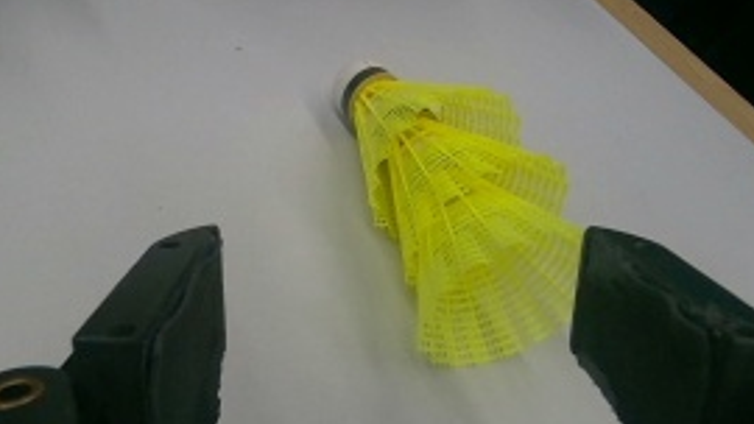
Q1. Whats the length of the yellow shuttlecock seen at (x=464, y=193)
A1. It comes to about 9.9 centimetres.

Q2. Confirm or deny: the yellow shuttlecock seen at (x=464, y=193) is wider than 4.9 centimetres.
A2. Yes.

Q3. Estimate the distance from the camera to the yellow shuttlecock seen at (x=464, y=193).
A3. 18.8 centimetres or so.

